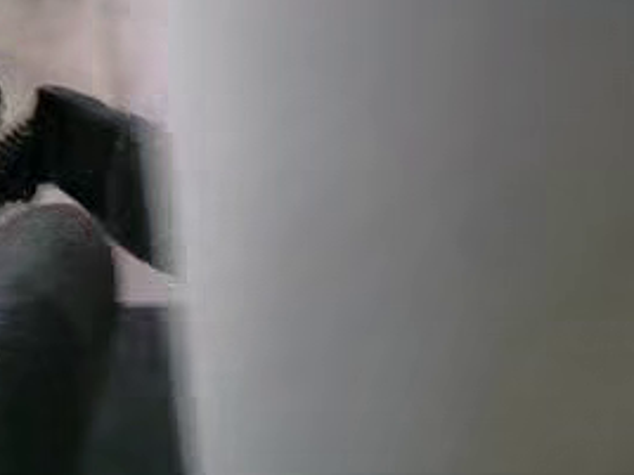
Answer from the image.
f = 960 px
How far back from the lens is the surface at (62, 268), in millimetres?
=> Looks like 84 mm.
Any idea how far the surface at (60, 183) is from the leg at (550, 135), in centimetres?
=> About 16.6 cm, straight-line.
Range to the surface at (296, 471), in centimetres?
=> 6.3 cm or so.
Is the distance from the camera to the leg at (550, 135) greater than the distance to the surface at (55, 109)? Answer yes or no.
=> no
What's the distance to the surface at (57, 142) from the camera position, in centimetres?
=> 19.6 cm from the camera.
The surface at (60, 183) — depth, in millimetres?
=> About 202 mm from the camera.
